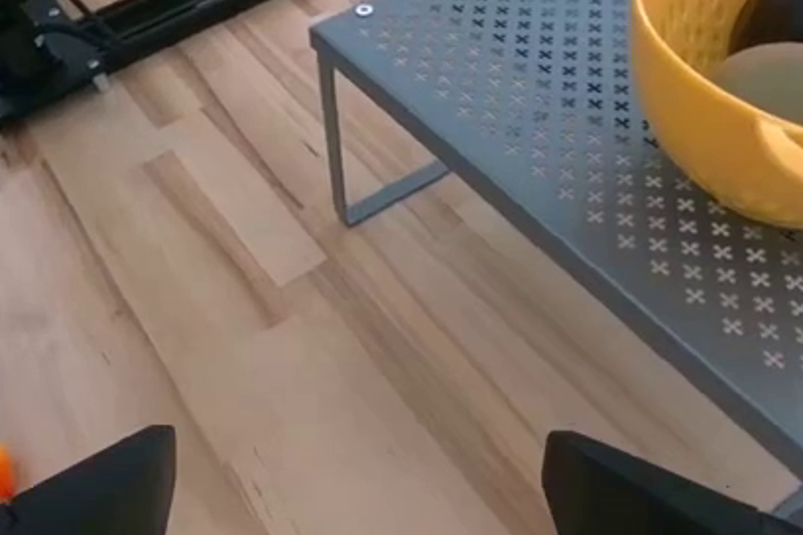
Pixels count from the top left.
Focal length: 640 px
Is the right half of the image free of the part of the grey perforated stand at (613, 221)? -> no
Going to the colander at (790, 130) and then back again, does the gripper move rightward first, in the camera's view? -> yes
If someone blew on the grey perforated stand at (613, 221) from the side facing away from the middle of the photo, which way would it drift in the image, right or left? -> left
